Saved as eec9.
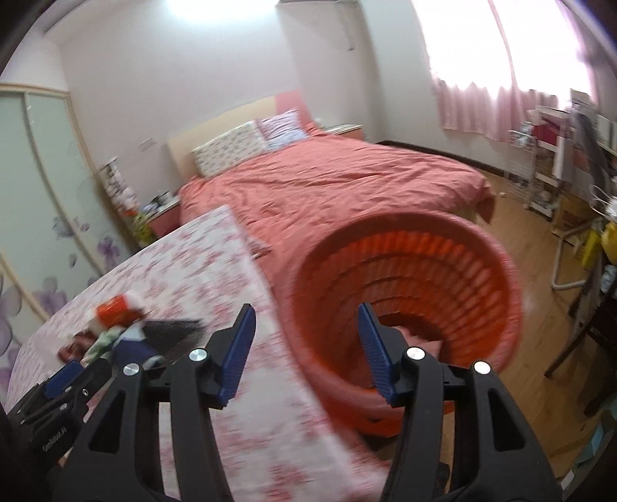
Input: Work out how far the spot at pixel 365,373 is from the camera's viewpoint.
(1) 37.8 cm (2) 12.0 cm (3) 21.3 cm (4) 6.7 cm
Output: (1) 37.8 cm
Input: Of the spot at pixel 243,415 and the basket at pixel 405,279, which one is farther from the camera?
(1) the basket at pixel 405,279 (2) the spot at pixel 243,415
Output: (1) the basket at pixel 405,279
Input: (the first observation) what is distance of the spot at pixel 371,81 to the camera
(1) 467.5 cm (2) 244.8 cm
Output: (2) 244.8 cm
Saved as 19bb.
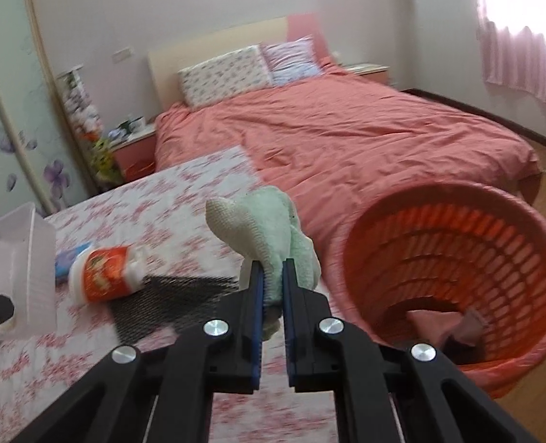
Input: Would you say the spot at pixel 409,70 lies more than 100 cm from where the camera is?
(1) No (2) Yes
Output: (2) Yes
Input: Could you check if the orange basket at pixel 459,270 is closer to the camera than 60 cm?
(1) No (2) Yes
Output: (2) Yes
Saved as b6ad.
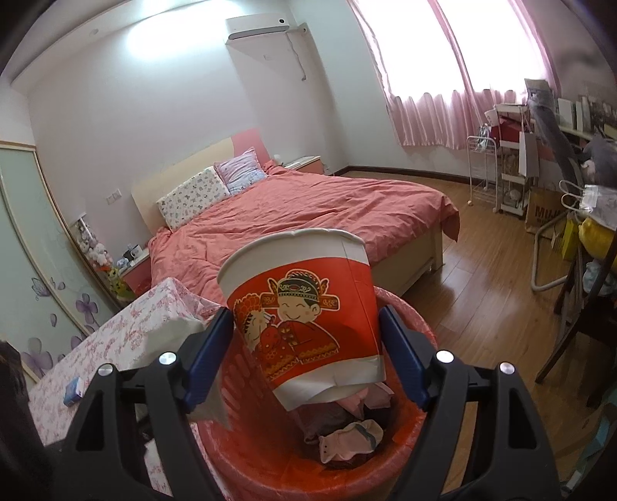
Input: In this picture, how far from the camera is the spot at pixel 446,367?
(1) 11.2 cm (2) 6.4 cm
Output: (2) 6.4 cm
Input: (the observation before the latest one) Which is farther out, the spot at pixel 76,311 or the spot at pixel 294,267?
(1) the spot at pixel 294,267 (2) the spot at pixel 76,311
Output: (2) the spot at pixel 76,311
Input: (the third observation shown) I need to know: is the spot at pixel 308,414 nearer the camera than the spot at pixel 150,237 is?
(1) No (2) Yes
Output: (2) Yes
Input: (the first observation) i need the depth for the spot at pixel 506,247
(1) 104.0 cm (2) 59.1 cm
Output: (1) 104.0 cm
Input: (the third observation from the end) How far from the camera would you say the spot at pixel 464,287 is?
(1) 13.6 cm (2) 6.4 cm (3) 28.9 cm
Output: (3) 28.9 cm
